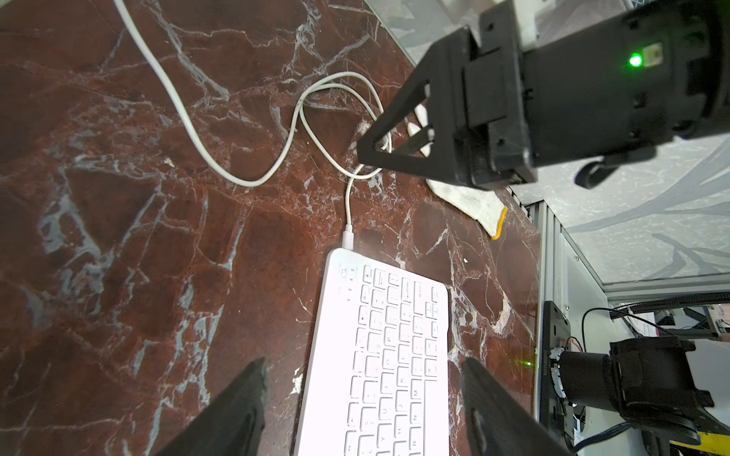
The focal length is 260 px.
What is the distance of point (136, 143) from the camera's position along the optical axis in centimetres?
16.3

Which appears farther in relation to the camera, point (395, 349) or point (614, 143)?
point (395, 349)

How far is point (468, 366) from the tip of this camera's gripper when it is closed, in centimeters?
3.7

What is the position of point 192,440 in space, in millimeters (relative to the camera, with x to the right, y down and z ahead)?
(-41, 47, 61)

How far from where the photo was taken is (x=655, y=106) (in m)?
0.100

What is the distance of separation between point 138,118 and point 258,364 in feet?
0.573

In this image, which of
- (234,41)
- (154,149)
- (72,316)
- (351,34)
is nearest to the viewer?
(72,316)

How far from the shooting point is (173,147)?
17.4cm

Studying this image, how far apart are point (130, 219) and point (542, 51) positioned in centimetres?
23.6

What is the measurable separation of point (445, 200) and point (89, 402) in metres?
0.339

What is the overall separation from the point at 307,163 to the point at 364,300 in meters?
0.126

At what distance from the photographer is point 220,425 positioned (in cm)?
6.6

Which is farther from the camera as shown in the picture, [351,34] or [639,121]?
[351,34]

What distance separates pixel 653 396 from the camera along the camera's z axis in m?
0.276

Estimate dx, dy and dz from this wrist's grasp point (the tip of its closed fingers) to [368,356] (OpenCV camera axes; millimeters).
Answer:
(5, 51, 118)

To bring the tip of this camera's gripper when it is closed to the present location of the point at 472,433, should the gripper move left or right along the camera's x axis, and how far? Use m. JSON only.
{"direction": "right", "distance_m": 0.036}

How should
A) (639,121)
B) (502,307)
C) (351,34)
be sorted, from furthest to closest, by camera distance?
1. (502,307)
2. (351,34)
3. (639,121)

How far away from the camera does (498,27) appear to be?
0.106 meters

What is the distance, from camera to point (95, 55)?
0.162m

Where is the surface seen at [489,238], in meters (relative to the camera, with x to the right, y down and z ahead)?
(0.189, 0.016, 0.381)

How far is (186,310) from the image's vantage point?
0.511 ft

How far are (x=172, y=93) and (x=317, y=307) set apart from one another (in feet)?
0.595

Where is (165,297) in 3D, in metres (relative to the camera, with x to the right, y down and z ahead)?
(-0.117, 0.039, 0.151)

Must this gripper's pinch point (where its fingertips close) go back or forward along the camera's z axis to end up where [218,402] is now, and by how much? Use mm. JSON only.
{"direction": "back", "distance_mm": 23}

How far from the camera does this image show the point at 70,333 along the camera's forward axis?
127 millimetres

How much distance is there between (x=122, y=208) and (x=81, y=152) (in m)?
0.036
